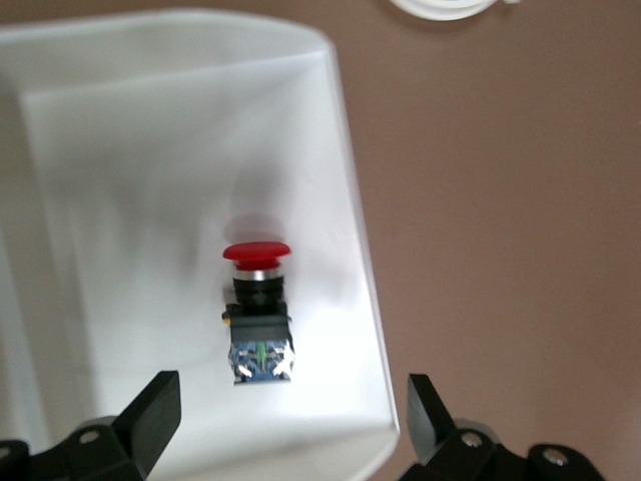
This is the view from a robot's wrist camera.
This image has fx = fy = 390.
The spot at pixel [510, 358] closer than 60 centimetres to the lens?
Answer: Yes
